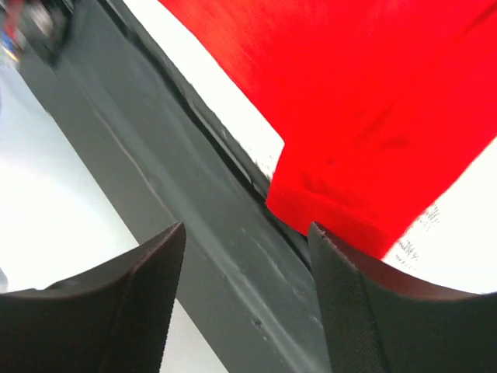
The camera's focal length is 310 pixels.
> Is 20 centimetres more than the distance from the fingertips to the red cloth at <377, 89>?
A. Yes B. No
A
